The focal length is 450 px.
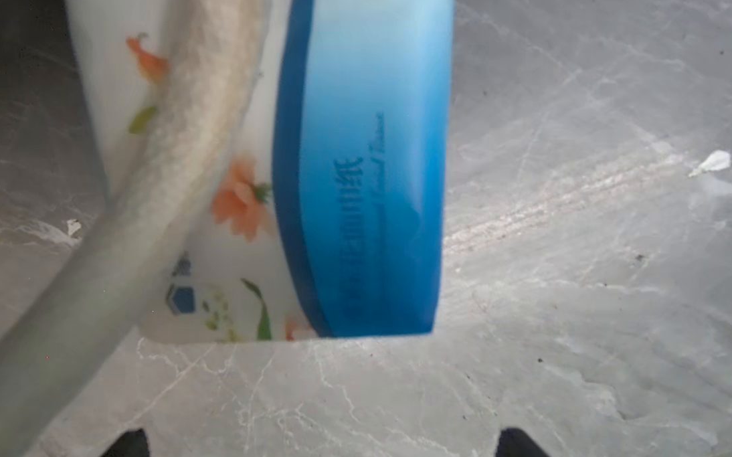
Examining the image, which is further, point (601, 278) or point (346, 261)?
point (601, 278)

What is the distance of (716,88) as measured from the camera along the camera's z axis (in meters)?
0.16

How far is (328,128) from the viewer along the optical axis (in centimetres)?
7.8

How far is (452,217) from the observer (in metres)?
0.18

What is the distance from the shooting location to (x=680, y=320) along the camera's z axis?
0.19 m

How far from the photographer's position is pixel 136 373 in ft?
0.67

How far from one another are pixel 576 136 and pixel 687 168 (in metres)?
0.04

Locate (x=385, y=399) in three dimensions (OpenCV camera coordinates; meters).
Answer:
(0.007, 0.070, 0.206)

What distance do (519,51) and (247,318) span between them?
12.4cm

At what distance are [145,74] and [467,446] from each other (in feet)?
0.65

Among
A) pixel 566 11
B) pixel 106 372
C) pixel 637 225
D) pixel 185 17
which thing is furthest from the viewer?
pixel 106 372

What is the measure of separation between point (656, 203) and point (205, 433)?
0.21 metres

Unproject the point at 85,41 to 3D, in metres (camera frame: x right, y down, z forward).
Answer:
(-0.049, -0.031, 0.073)

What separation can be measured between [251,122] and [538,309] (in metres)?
0.15

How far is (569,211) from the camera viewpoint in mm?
175

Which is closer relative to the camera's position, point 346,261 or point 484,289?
point 346,261

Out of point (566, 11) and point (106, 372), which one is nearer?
point (566, 11)

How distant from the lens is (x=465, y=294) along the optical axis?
187 mm

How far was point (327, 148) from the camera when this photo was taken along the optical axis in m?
0.08

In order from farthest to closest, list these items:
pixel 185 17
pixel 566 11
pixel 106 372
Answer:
pixel 106 372 > pixel 566 11 > pixel 185 17

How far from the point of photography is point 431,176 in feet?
0.27

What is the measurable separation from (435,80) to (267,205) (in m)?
0.04

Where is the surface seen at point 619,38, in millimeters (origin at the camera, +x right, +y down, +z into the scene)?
(83, -60, 154)
